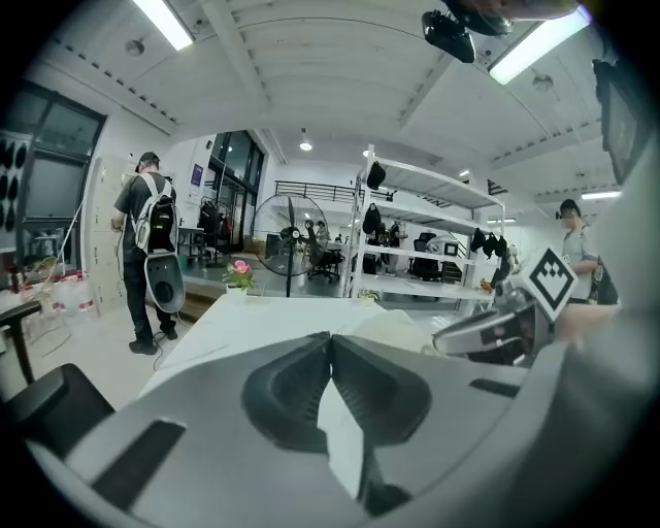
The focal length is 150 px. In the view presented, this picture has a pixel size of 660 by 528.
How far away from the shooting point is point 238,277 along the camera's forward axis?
508 millimetres

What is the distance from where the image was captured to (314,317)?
1.732 feet

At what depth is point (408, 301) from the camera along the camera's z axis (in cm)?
211.1

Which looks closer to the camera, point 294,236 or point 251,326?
point 251,326

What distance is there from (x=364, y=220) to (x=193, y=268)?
9.970ft

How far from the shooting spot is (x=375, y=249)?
1.379 metres

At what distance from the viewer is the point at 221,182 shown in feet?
11.978

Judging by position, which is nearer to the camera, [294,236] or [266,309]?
[266,309]

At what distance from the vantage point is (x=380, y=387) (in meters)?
0.061

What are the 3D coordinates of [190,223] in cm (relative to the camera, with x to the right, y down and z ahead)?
(-290.3, -77.1, 257.2)

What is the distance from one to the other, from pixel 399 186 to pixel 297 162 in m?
6.768

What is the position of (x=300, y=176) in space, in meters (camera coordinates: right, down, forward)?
(-1.385, -4.045, 6.968)

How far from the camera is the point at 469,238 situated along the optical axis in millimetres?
1979

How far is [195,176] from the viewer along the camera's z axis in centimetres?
245.2

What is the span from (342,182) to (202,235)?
247.35 inches

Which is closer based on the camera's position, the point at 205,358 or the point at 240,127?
the point at 205,358

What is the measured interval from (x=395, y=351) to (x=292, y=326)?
43.1cm

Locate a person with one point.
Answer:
(138,270)
